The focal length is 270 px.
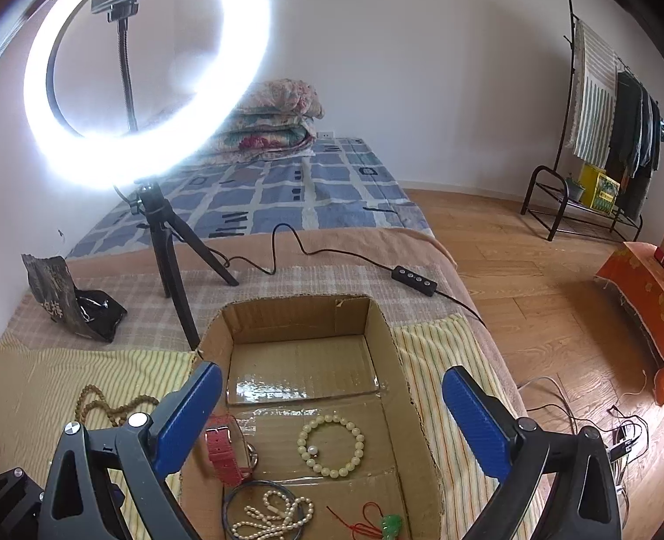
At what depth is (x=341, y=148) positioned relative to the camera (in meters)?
1.150

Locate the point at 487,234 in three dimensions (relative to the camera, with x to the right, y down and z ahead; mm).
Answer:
(779, -188, 1193)

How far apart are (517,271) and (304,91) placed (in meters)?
1.124

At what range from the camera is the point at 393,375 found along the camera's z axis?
220 mm

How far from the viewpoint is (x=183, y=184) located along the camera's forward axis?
81.3cm

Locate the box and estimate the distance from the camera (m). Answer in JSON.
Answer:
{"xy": [301, 318], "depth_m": 0.285}

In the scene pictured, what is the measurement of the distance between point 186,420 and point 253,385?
0.194 m

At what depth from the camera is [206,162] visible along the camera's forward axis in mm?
935

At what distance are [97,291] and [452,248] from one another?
1.173 m

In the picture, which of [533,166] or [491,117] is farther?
[533,166]

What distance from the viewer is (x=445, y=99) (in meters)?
1.247

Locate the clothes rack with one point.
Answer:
[562, 127]

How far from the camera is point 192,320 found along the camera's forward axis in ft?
0.956

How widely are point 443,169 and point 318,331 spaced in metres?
1.597

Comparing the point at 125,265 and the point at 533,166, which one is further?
the point at 533,166

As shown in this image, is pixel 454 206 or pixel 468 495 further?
pixel 454 206

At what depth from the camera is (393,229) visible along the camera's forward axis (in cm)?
52.0

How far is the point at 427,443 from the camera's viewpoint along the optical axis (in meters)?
0.153

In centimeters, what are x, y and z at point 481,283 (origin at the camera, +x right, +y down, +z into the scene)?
(55.7, 4.3, 90.0)
